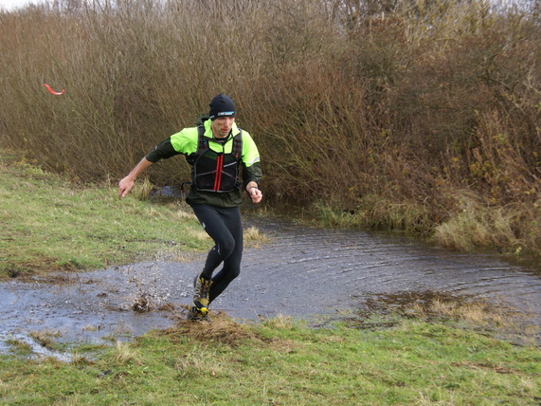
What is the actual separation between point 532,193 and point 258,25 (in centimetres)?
974

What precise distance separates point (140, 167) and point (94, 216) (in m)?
6.12

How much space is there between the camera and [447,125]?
15.1 m

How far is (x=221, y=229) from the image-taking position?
6.12 meters

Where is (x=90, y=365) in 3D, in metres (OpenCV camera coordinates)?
(-1.36, 1.23, 4.90)

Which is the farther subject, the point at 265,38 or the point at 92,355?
the point at 265,38

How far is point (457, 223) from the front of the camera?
12.3m

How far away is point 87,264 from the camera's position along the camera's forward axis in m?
8.63

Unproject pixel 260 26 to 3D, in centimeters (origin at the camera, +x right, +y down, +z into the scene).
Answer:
(-30, -517, 1891)

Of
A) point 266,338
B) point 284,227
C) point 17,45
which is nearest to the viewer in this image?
point 266,338

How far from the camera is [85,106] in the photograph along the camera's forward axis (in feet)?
61.2

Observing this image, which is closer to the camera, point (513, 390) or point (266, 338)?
point (513, 390)

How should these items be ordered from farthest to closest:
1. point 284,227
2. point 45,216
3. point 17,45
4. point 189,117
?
point 17,45, point 189,117, point 284,227, point 45,216

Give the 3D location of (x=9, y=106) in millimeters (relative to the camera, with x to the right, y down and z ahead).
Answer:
(-8875, -3264, 21942)

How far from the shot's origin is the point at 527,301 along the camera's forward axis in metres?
7.77

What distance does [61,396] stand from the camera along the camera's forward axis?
4.28m

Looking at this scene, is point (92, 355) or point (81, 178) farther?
point (81, 178)

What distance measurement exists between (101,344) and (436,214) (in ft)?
32.2

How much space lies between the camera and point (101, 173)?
62.1 ft

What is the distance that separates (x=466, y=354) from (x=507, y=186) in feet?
28.2

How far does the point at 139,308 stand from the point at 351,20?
16.0 meters

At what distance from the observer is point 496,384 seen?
181 inches

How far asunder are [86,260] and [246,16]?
12.5 meters
